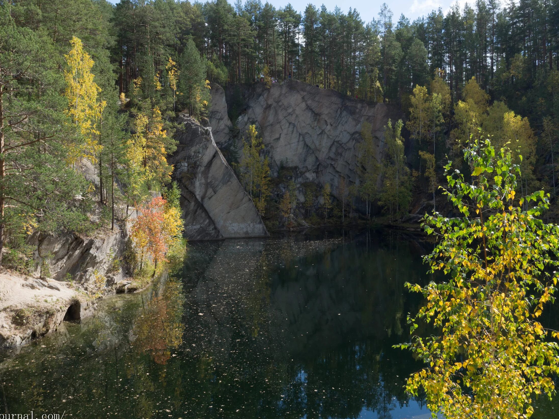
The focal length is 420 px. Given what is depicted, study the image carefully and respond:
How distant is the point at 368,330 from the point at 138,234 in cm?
1960

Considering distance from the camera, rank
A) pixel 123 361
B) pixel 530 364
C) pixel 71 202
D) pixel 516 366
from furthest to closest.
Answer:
pixel 71 202, pixel 123 361, pixel 530 364, pixel 516 366

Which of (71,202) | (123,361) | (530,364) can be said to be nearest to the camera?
(530,364)

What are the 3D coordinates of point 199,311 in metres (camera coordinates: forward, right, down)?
(26.04, -5.08, 6.43)

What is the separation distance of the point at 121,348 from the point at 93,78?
23846 millimetres

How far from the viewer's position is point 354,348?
2188 centimetres

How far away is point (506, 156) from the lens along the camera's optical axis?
282 inches

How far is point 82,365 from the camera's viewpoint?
17742mm

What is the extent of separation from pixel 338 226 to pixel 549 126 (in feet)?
111

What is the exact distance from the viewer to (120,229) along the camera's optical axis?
3324cm

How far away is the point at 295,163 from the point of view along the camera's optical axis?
7659cm

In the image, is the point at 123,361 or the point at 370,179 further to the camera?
the point at 370,179

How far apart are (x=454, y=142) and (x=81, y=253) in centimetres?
6048

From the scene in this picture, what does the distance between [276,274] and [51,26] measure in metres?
30.6

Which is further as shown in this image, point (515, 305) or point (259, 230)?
point (259, 230)

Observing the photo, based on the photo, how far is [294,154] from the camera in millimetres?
76953

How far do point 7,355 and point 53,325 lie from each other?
3578mm

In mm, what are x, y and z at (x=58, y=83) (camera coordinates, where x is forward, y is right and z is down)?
(24576, -13478, -7710)

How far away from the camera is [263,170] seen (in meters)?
70.5

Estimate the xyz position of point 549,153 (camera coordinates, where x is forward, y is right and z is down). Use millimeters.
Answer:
(60138, 37499, -7782)

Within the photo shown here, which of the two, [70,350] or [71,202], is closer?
[70,350]

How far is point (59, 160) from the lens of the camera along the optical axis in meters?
21.6

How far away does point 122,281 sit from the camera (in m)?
31.2
